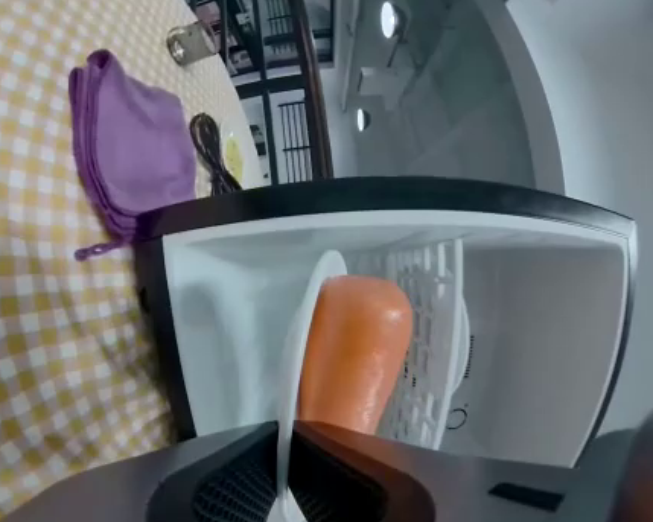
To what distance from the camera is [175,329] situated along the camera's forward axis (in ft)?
0.389

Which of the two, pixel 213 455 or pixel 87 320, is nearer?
pixel 213 455

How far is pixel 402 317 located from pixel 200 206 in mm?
131

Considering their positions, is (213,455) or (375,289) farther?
(375,289)

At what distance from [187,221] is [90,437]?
142mm

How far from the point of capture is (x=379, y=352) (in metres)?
0.106

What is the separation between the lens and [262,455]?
69 mm

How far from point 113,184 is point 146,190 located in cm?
3.0

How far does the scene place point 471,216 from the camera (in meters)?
0.123

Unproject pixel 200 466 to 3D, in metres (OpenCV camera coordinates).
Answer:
(-0.037, 0.061, 0.045)

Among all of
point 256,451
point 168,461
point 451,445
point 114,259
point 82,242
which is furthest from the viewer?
point 451,445

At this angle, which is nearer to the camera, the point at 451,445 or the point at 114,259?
the point at 114,259

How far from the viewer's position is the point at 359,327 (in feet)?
0.349

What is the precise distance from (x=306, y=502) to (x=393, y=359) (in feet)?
0.262

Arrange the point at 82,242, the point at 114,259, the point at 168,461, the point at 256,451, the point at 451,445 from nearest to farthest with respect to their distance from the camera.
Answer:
the point at 168,461, the point at 256,451, the point at 82,242, the point at 114,259, the point at 451,445

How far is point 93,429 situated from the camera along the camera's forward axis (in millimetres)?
64

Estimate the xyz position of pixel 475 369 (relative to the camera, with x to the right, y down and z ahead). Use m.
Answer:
(0.236, 0.154, 0.306)

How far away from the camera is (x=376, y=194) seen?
0.131 m

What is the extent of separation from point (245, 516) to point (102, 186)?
0.188 m

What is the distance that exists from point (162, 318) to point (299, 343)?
96 mm

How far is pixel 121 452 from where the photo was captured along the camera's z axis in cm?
7.4

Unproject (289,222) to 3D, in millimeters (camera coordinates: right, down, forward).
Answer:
(-20, -21, 127)

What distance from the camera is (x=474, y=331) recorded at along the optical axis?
0.306 meters
